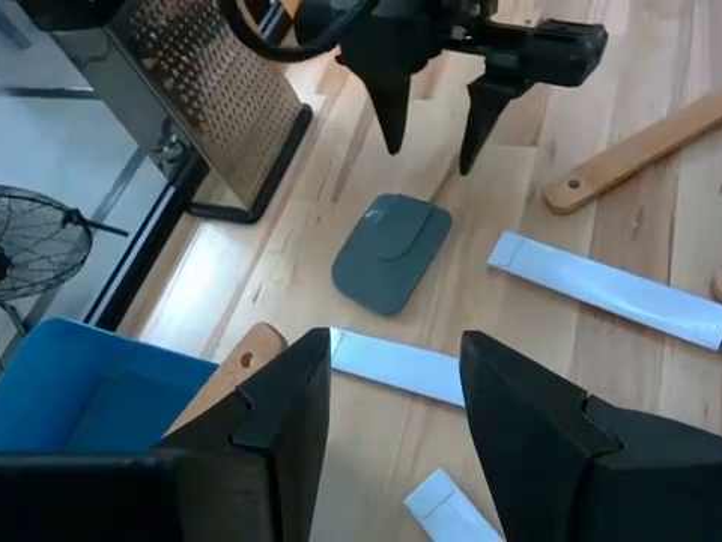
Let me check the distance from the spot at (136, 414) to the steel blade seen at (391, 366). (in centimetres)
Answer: around 18.0 cm
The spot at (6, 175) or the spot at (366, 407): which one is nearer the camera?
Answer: the spot at (366, 407)
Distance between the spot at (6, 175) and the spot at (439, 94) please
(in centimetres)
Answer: around 248.5 cm
